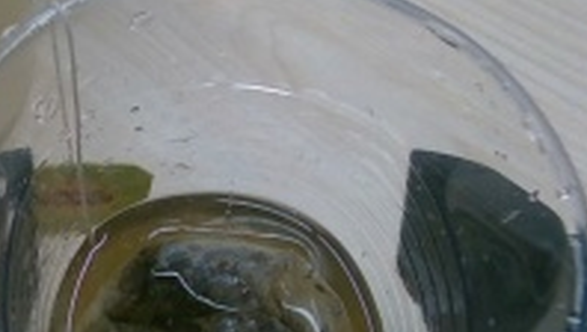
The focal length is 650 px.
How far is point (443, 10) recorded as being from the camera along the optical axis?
247 mm

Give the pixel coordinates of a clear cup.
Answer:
(247,75)

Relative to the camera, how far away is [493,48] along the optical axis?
239mm

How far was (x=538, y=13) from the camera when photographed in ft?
0.84

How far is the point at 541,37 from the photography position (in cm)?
24.7

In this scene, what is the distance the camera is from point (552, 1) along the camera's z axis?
26.1 cm

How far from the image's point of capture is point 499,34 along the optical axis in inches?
9.61
